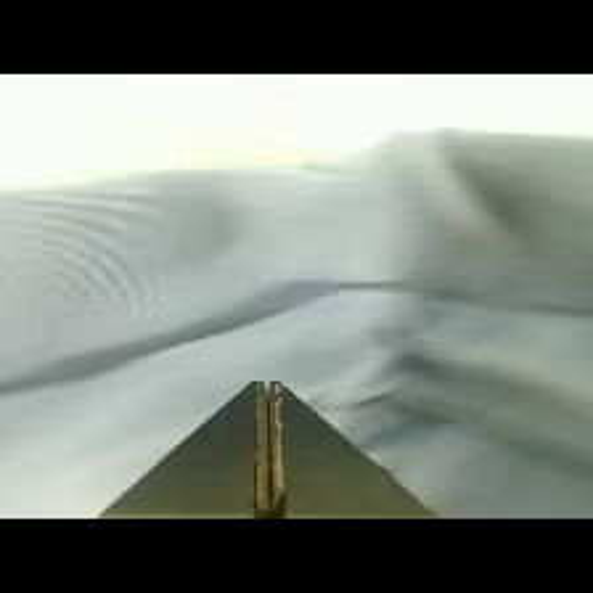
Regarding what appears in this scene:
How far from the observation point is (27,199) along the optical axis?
6.77 inches

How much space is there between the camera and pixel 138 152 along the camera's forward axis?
0.18 m

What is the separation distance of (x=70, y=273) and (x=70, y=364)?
29 mm

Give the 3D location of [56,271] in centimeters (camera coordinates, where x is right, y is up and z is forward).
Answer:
(-6.4, 1.0, 18.5)

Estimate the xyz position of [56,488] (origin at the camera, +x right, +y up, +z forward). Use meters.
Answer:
(-0.072, -0.059, 0.208)

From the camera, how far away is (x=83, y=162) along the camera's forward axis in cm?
17.7

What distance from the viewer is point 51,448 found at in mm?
203

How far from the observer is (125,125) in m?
0.18

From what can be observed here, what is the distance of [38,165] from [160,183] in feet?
0.12

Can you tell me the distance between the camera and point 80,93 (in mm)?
169

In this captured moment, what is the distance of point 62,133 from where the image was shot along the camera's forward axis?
0.17 meters

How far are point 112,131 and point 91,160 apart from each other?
1.0 centimetres

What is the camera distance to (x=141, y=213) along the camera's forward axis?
0.19 metres

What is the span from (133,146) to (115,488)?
0.12 metres

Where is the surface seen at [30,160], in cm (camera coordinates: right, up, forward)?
(-6.5, 3.9, 16.8)

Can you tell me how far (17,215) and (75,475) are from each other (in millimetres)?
89

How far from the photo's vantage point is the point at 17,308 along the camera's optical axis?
0.597 ft
